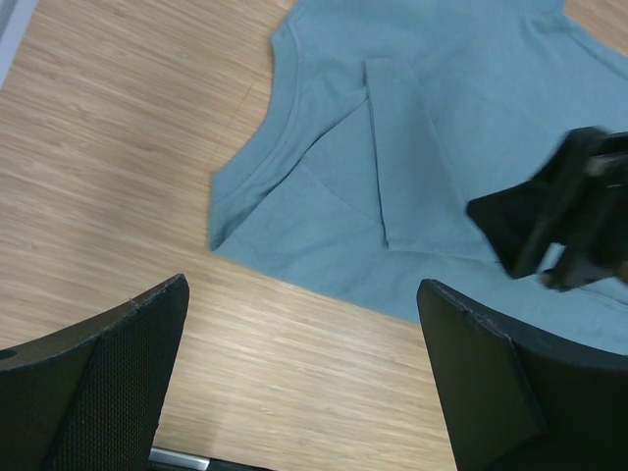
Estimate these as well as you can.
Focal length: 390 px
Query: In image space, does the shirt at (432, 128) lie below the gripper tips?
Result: no
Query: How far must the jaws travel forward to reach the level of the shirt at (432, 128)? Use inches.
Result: approximately 10.2 in
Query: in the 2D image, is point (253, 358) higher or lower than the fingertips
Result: lower
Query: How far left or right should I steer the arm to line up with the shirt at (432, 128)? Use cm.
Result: 12.7 cm right
